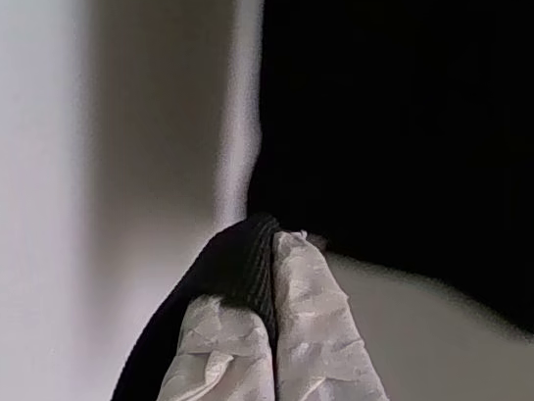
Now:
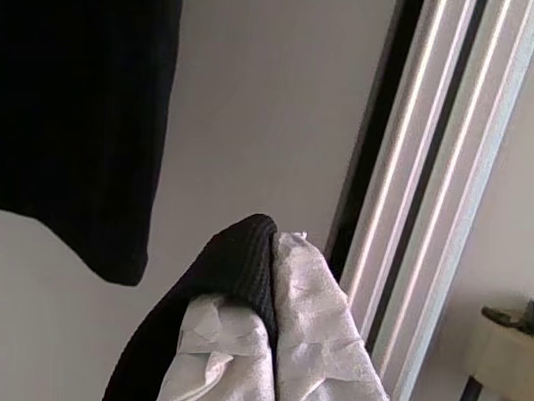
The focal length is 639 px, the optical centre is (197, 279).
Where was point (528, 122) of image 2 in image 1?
out of view
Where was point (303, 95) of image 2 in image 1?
out of view
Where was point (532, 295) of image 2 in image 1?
out of view
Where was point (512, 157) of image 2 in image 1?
out of view
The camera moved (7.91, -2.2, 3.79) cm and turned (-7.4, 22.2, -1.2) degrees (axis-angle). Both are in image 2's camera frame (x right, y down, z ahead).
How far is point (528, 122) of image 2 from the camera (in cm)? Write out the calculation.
In image 1: out of view, so can't triangulate
Depth by eye ≈ 202.7 cm
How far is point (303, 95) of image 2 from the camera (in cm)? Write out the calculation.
In image 1: out of view, so can't triangulate
Depth by eye ≈ 53.4 cm
